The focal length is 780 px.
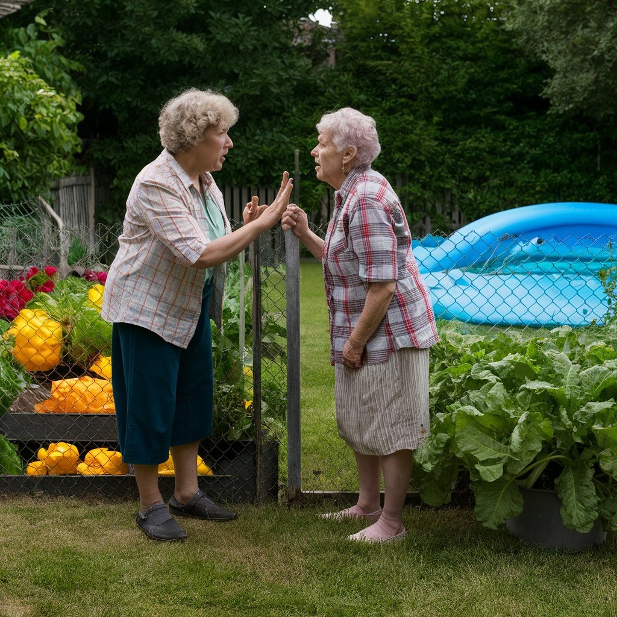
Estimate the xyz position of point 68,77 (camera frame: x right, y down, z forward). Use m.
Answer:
(-2.92, -2.82, 9.45)

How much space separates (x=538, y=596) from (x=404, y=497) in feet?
2.05

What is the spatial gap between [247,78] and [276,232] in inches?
417

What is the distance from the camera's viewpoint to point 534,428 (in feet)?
8.71

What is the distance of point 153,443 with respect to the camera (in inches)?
116

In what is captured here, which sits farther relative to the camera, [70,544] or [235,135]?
[235,135]

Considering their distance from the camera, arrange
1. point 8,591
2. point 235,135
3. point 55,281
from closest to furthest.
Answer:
point 8,591 < point 55,281 < point 235,135

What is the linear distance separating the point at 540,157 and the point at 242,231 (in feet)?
39.8

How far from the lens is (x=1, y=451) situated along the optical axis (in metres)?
3.47

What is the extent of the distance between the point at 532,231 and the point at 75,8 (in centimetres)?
877

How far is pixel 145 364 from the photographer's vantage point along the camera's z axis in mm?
2885

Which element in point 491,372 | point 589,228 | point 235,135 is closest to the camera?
point 491,372

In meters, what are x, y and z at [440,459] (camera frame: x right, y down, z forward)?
(0.48, 0.55, 2.84)

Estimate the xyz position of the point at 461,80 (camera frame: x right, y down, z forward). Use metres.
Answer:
(2.78, -4.13, 14.04)

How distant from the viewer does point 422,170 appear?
13945 mm

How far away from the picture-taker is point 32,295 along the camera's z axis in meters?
4.20

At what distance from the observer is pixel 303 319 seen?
7961mm

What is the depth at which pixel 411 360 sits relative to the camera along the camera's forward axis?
286 centimetres

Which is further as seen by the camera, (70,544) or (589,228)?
(589,228)

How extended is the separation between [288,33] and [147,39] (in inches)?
102

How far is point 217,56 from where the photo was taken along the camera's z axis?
1330cm

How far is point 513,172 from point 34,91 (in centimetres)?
919

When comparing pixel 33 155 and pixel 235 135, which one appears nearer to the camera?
pixel 33 155
